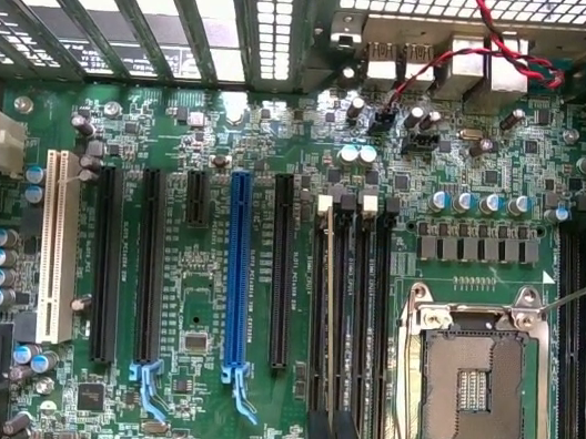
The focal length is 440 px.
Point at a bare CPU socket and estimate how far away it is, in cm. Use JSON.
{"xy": [474, 376], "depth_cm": 21.4}
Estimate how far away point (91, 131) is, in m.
0.21
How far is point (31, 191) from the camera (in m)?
0.20
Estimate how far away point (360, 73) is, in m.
0.21
